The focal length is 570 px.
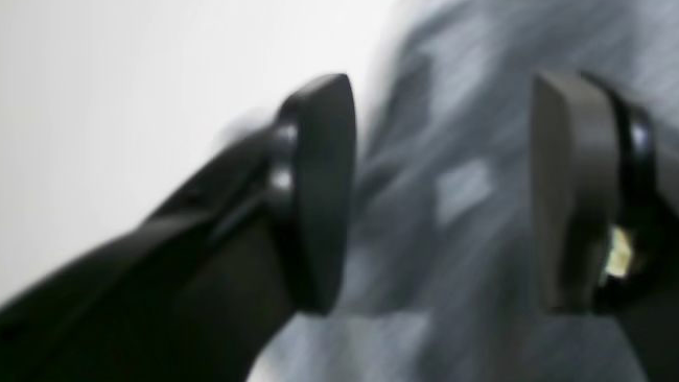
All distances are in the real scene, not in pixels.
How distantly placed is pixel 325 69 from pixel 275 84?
0.028 m

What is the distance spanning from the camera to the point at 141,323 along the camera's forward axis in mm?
71

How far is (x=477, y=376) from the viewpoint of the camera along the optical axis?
0.205 metres

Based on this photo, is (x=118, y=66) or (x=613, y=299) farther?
(x=118, y=66)

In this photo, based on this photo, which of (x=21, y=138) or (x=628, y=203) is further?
(x=21, y=138)

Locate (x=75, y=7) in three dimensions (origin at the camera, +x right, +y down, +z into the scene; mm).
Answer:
(-139, -100, 335)

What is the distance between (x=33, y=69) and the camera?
362mm

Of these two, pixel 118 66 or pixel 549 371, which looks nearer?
pixel 549 371

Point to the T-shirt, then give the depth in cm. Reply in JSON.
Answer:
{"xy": [665, 85], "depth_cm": 15.5}

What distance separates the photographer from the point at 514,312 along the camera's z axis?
194mm

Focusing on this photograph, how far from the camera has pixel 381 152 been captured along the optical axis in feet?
0.725

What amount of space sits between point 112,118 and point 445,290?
0.208m

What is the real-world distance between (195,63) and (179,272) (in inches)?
8.88

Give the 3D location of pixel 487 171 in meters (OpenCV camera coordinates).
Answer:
(0.052, -0.007, 0.194)

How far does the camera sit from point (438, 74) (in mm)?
202

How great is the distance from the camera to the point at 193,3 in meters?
0.283

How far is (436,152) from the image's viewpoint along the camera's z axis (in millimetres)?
206

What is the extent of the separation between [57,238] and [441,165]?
253 millimetres
